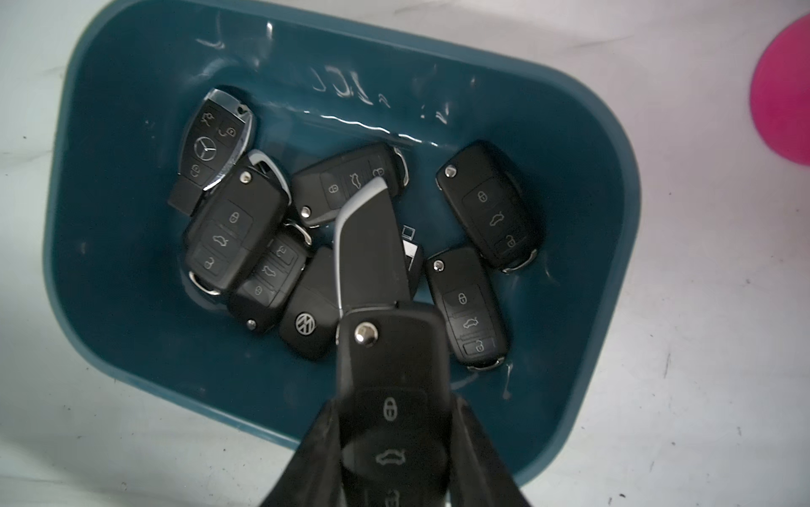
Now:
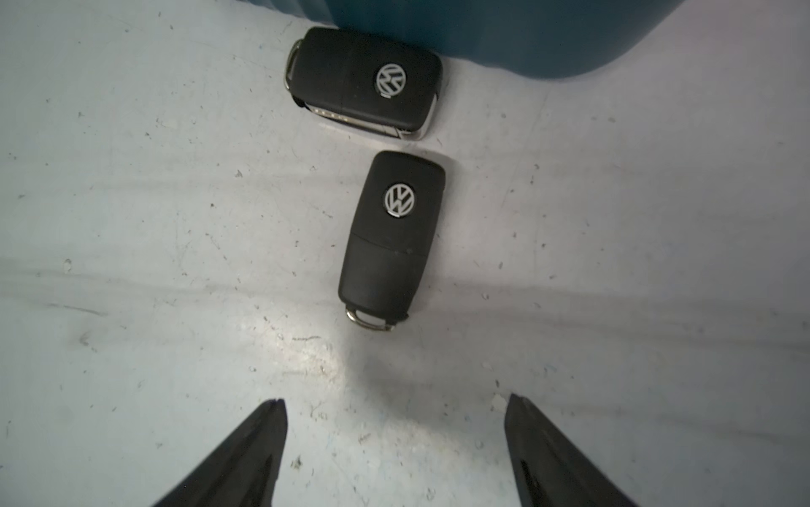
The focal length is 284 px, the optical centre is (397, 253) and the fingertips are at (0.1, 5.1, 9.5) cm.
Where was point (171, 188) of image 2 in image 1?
[193, 436]
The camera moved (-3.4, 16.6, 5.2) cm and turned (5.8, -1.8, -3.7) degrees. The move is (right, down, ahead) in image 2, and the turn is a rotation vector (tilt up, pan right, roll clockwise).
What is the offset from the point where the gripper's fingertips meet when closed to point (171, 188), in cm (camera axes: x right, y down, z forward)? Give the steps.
In image 1: (193, 436)
Lens distortion: small, but non-square pixels can throw off triangulation
Depth: about 14.6 cm
Right of the camera: about -11.6 cm
Down from the camera: about -3.1 cm
From the fingertips = (right, down, depth) - fingertips = (-11.6, -3.1, 14.6) - (0.1, 5.1, 9.5) = (-11.7, -8.2, 5.1) cm
Between the fingers? no
